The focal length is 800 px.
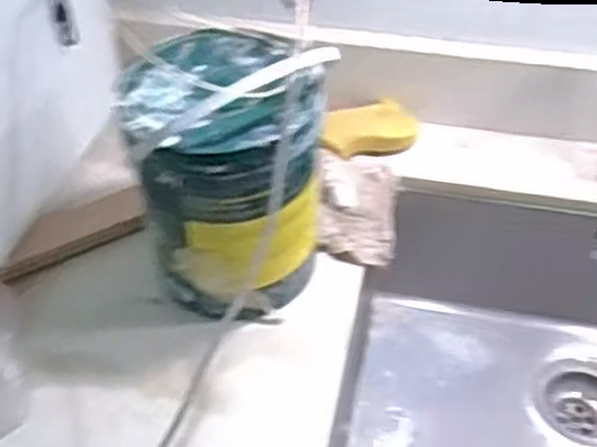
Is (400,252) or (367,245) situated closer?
(367,245)

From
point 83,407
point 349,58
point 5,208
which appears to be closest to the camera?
point 83,407

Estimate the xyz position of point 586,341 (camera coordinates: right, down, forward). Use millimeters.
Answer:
(370, 153, 1042)

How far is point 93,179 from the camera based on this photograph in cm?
87.6

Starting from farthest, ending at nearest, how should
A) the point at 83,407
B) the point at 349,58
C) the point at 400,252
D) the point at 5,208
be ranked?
the point at 400,252 > the point at 349,58 > the point at 5,208 > the point at 83,407

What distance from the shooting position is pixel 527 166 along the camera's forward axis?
92.0 cm

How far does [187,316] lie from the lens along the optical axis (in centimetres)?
77.0

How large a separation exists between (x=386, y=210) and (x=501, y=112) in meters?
0.195

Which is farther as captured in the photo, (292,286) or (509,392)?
(509,392)

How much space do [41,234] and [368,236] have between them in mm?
338

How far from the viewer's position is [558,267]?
1.065 metres

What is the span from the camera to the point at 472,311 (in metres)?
1.066

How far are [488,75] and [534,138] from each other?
3.83 inches

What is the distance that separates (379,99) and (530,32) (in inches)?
7.27

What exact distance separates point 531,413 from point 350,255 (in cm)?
34.0

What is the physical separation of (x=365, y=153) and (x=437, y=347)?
275 mm

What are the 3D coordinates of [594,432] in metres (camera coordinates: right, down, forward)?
(0.355, 0.251, 0.972)

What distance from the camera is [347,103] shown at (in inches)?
37.37

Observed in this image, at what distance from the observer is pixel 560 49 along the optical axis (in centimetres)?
87.5

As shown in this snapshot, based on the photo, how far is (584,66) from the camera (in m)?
0.896

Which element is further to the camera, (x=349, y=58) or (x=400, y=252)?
(x=400, y=252)

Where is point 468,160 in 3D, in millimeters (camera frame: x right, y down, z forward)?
(197, -74, 936)

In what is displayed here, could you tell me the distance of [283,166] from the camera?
623 millimetres
